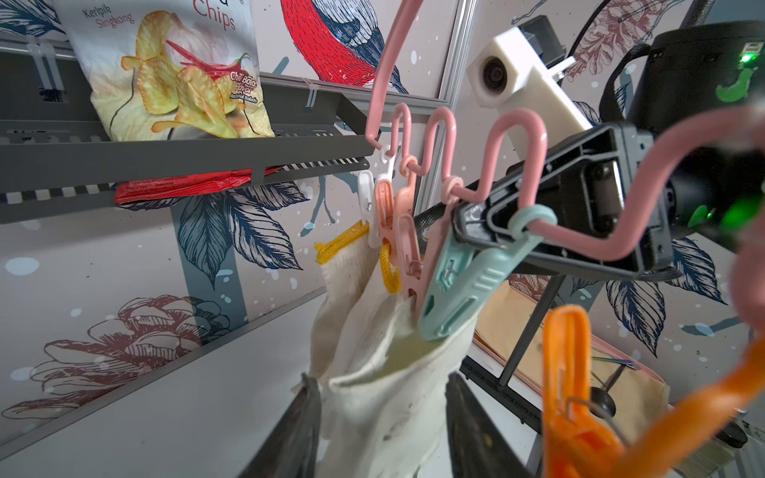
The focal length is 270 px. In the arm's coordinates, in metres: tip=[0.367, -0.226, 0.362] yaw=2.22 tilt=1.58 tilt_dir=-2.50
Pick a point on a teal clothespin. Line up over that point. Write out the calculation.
Teal clothespin: pixel (468, 277)
Spot straight below the gripper: below the picture
Offset right in the picture ≈ 0.030 m
Offset up in the picture ≈ 0.023 m
Picture right, in the arm's axes = (cos(yaw), sin(yaw)) = (cos(2.22), sin(2.22)) = (-0.605, 0.797)
Picture up, in the arm's axes = (-sin(yaw), cos(yaw)) = (-0.797, -0.605)
Move = offset right × picture right + offset up × picture up = 0.030 × (-0.605, 0.797) + 0.023 × (-0.797, -0.605) = (-0.036, 0.010) m
Goal = tip + move = (0.367, -0.226) + (-0.036, 0.010) = (0.331, -0.216) m
Distance to move = √((-0.036)² + 0.010²) = 0.037 m
Already lined up (within 0.02 m)? 0.037 ≥ 0.02, so no
